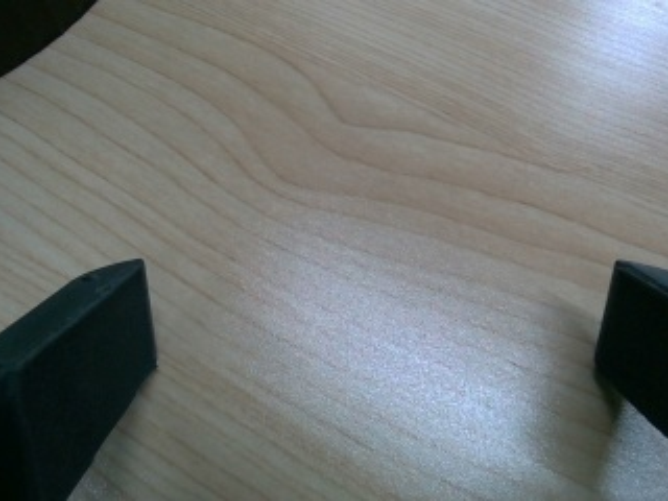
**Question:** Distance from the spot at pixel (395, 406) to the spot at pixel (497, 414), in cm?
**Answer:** approx. 2.1 centimetres

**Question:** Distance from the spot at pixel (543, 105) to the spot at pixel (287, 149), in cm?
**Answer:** approx. 7.4 centimetres

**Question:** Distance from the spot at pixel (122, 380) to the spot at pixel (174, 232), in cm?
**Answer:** approx. 4.4 centimetres

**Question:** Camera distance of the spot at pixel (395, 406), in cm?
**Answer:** approx. 9.3 centimetres

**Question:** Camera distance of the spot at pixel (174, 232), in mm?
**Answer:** approx. 110 millimetres

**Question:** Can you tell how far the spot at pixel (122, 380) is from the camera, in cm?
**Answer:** approx. 7.4 centimetres

